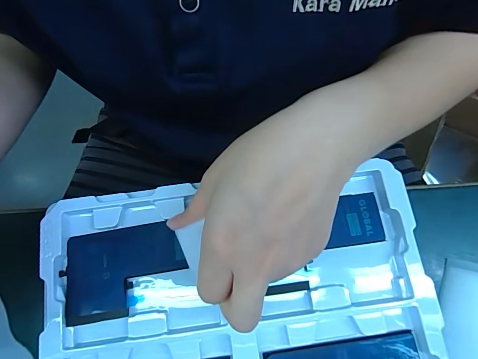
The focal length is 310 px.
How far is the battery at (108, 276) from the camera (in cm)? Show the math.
Opposite edges: (66, 284), (186, 262)
Actual size ≈ 9.2 cm
Apparent size = √((186 - 66)² + (284 - 262)²) = 122 px
Depth = focal length × actual size / apparent size = 310 × 9.2 / 122 = 23.4 cm
